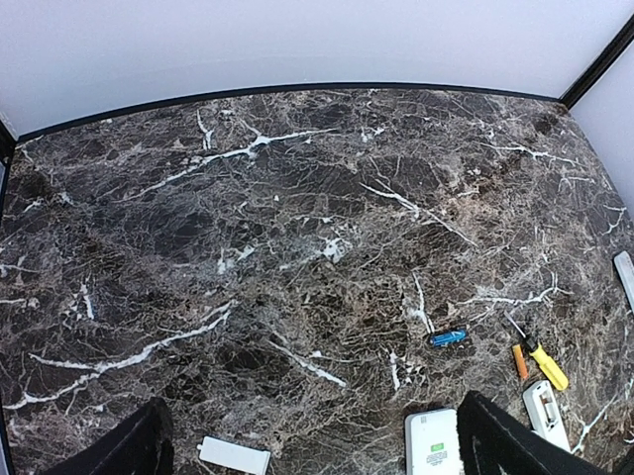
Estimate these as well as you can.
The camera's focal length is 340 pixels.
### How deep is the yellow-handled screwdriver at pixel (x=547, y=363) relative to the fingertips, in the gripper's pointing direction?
178 mm

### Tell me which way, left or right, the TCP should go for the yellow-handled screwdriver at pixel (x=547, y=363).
right

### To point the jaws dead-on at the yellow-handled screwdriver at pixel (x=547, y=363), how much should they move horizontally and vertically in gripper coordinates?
right: 292 mm; down: 188 mm

